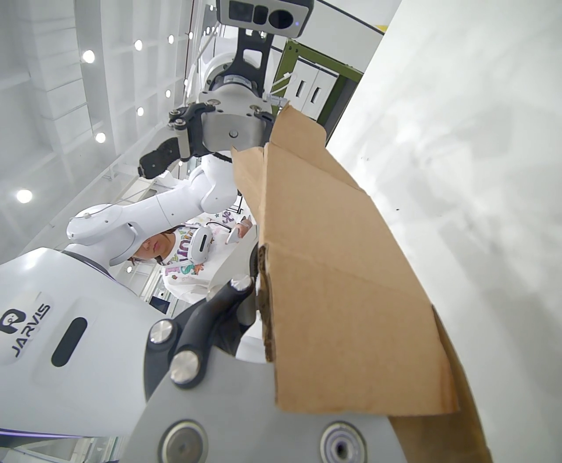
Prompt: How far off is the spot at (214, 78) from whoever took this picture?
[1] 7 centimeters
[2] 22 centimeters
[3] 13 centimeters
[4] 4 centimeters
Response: 2

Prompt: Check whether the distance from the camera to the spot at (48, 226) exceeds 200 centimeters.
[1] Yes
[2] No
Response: 1

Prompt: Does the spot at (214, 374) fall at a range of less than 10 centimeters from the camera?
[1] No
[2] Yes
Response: 2

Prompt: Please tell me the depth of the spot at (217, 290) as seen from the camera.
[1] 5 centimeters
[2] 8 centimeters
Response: 2

